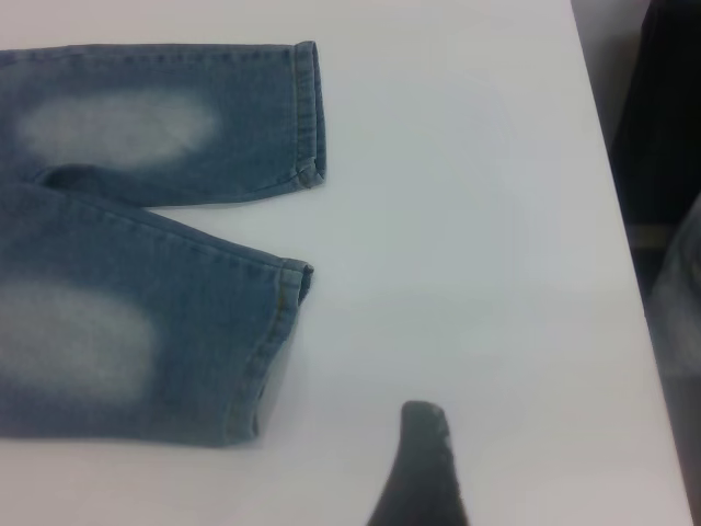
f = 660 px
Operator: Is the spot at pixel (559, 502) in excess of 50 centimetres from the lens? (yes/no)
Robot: no
